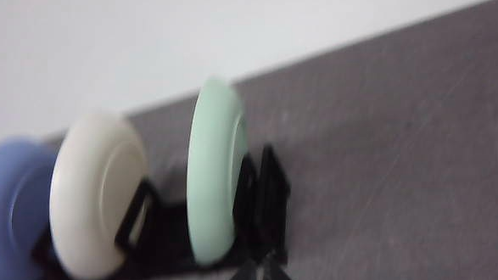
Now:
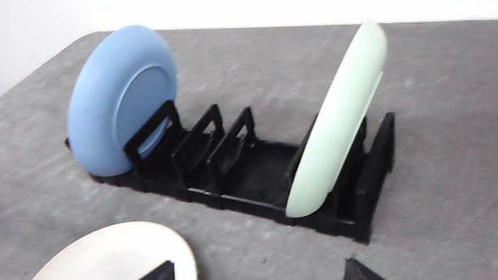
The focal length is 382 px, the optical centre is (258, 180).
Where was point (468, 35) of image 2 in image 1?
[321, 64]
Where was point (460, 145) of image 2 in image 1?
[338, 154]
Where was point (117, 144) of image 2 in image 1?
[21, 254]
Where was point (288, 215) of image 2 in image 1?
[201, 263]
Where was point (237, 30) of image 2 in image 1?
[126, 113]
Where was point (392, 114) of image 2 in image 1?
[269, 148]
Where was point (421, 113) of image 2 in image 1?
[300, 137]
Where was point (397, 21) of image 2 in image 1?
[262, 69]
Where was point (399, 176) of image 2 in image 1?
[297, 196]
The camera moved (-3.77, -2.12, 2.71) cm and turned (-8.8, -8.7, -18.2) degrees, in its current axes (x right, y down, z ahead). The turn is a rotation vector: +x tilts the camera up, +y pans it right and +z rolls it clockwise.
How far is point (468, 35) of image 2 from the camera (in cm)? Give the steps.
In image 1: (321, 64)
Lens distortion: small
Without the rotation = (321, 64) rotated by (8.8, 8.7, 18.2) degrees = (435, 29)
Parallax in x = 435 - 468 = -33 px
Pixels from centre = 435 - 258 = 177 px
Depth = (focal length · move right - pixels from centre · move ahead) / parallax = (382 · (-3.77) - 177 · 2.71) / (-33) = (-1440.14 - 479.67) / (-33) = -1919.81 / (-33) = 58.2 cm
